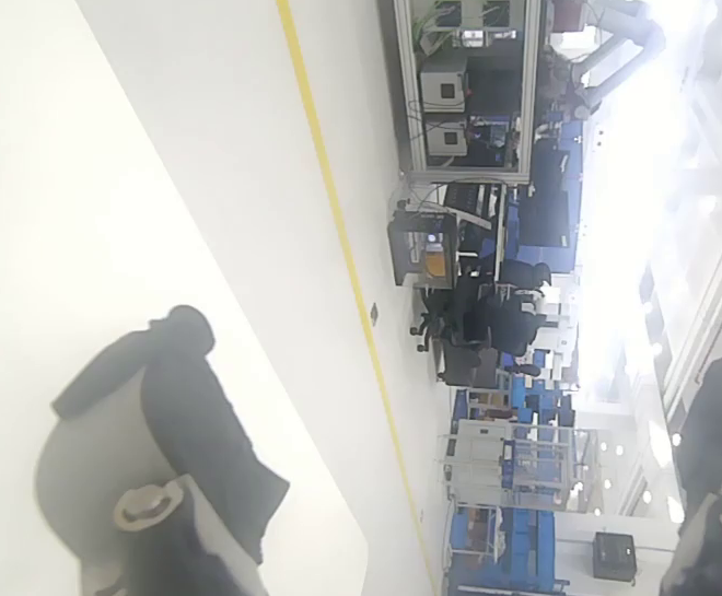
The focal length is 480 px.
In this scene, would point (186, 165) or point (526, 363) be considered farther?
point (526, 363)

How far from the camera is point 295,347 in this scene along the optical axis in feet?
6.971

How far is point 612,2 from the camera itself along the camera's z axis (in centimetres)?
303.8

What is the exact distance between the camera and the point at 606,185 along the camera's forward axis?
6077mm

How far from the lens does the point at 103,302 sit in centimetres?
35.8

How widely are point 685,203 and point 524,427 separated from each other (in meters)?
3.880

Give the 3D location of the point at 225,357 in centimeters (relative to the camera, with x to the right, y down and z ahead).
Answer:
(-11.6, 5.8, 48.5)

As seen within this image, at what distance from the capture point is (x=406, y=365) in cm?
387.8

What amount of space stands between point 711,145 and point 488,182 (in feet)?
15.081

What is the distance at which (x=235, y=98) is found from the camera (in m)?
1.734

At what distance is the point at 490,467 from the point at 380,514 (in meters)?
3.013

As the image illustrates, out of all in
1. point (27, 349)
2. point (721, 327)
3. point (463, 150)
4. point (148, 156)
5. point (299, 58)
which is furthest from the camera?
point (721, 327)

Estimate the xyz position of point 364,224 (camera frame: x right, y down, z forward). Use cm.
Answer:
(6.3, -39.8, 286.0)

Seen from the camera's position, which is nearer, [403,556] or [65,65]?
[65,65]

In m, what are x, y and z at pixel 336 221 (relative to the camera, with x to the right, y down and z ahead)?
(-0.081, -0.360, 2.515)

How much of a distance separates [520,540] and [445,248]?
14.796ft

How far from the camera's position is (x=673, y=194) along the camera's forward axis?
5978mm

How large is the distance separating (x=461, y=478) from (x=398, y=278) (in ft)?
11.691

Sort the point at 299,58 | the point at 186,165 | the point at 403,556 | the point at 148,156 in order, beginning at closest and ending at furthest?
the point at 148,156 < the point at 186,165 < the point at 299,58 < the point at 403,556

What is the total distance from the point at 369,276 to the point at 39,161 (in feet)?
8.664

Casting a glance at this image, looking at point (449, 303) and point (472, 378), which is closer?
point (449, 303)

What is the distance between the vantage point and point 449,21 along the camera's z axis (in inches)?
116.25

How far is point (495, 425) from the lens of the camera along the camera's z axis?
237.30 inches
